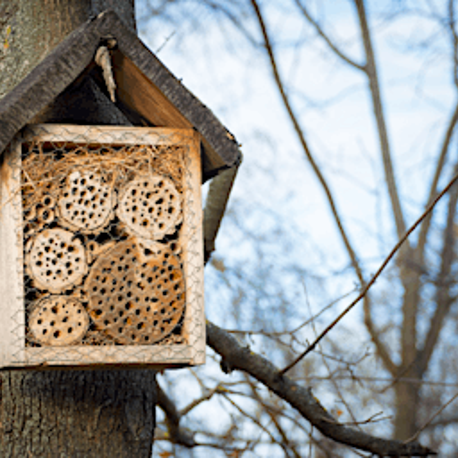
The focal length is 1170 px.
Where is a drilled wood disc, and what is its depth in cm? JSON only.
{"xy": [136, 292], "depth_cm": 118.4}
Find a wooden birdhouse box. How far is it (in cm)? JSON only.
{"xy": [95, 213], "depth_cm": 118.8}
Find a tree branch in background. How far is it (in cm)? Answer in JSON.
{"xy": [394, 251], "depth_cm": 128.1}
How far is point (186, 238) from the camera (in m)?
1.201
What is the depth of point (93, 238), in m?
1.196
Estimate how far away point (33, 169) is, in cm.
118.5
